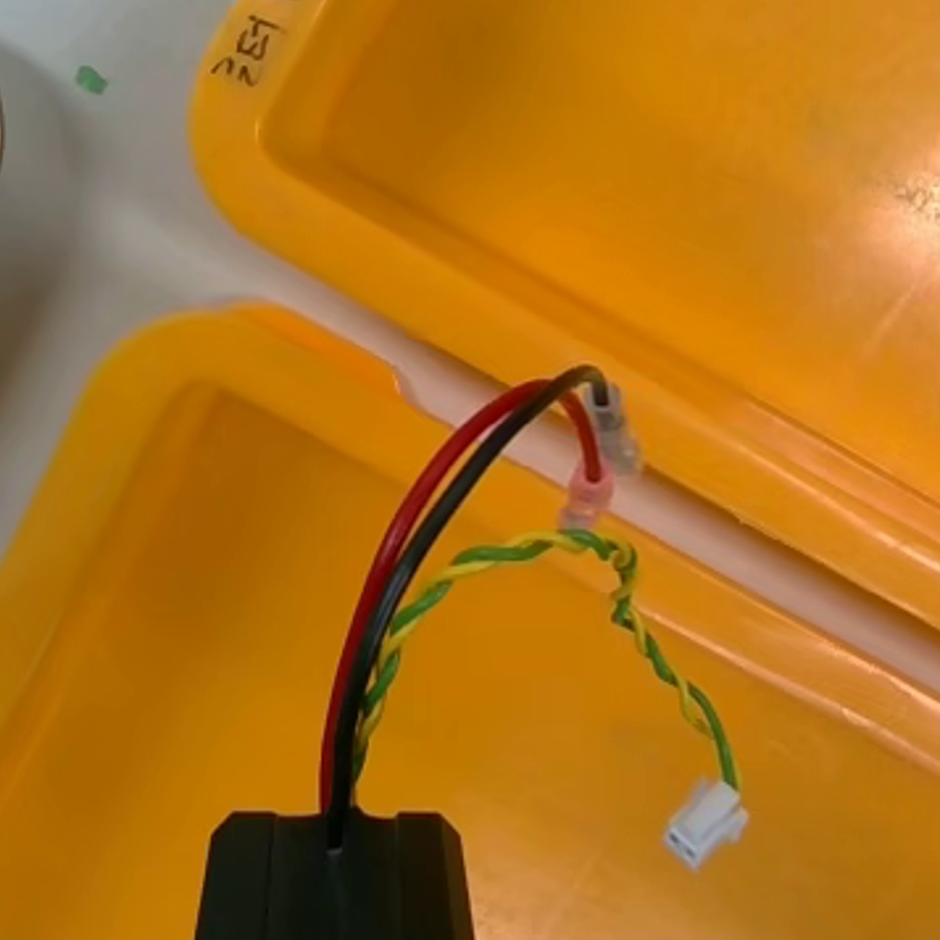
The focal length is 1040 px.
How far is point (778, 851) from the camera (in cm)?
28.5
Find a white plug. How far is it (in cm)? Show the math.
Position in the image: (704, 830)
Endpoints: (674, 856), (738, 793)
Span in pixels = √((738 − 674)² + (856 − 793)²) = 90 px
Physical span ≈ 2.6 cm
Depth = focal length × physical span ÷ span in pixels = 1040 × 2.6 ÷ 90 = 30.0 cm
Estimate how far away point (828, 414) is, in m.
0.265
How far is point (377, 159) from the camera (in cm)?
26.4
